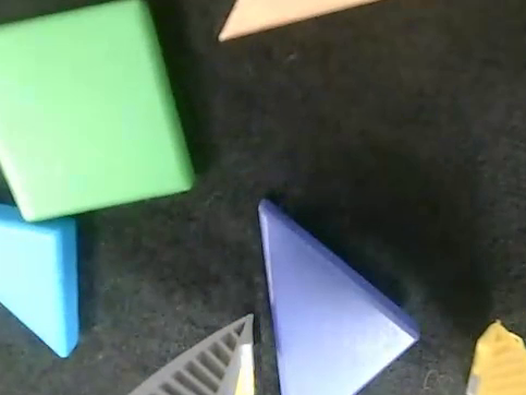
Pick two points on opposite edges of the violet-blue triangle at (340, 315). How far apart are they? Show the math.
Physical size ≈ 3.2 cm
Edge pixels: (274, 324), (400, 308)
Apparent size = √((400 - 274)² + (324 - 308)²) = 127 px
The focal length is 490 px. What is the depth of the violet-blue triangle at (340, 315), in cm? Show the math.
Distance from the camera = focal length × physical size / apparent size = 490 × 3.2 / 127 = 12.3 cm
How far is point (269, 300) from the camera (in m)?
0.13
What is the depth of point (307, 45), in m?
0.10
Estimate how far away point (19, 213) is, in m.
0.11
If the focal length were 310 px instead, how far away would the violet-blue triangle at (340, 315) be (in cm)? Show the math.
Distance from the camera = focal length × physical size / apparent size = 310 × 3.2 / 127 = 7.8 cm
